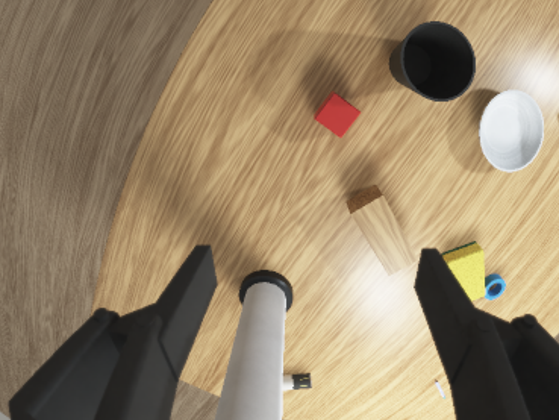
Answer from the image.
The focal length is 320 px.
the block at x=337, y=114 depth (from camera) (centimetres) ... 37.8
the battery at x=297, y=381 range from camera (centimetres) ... 58.8
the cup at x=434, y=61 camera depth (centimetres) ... 36.5
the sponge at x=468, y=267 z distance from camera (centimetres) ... 45.7
